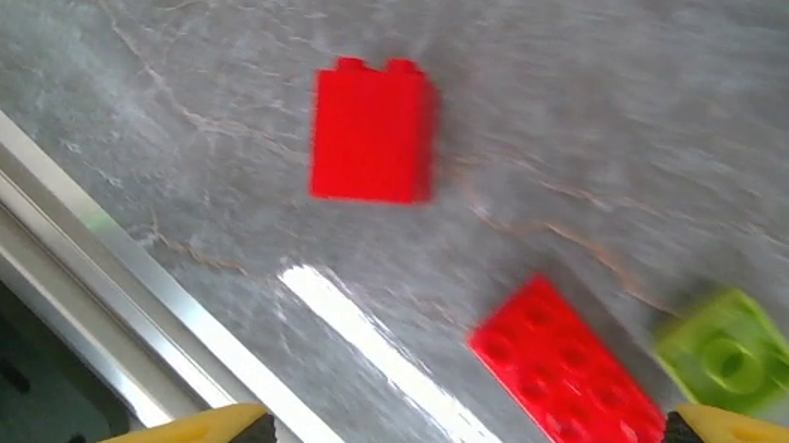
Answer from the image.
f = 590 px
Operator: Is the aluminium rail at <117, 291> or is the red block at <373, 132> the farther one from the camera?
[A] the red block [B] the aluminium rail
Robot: B
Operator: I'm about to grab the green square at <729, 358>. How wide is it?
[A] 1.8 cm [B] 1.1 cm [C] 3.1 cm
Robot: C
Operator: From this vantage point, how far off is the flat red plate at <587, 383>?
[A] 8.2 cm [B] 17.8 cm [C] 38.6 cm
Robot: B
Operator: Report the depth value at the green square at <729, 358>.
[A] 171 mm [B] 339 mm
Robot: A
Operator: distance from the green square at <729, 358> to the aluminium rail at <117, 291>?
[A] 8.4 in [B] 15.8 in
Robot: A
